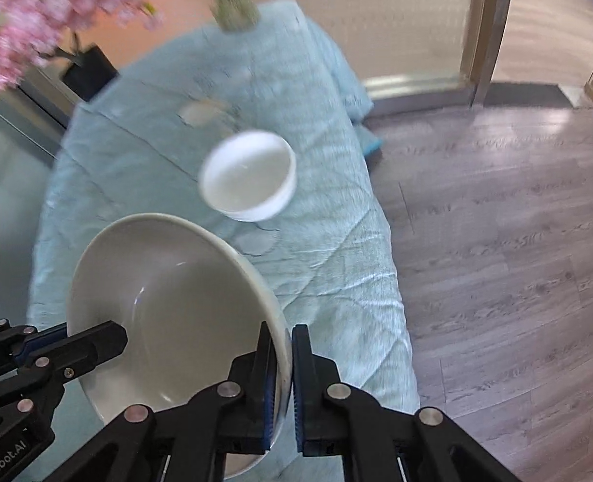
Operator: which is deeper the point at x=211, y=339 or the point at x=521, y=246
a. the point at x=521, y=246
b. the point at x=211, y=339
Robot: a
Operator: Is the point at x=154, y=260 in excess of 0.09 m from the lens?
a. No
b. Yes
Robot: b
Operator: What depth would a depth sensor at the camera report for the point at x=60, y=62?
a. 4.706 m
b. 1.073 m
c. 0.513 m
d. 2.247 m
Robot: c
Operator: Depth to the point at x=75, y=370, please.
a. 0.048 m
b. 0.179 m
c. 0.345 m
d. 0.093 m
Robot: d
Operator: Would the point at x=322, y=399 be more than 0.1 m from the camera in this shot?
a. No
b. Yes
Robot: a
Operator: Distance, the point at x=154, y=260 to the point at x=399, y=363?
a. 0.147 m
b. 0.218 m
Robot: b
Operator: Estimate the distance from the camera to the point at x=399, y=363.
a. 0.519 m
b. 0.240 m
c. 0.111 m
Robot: b
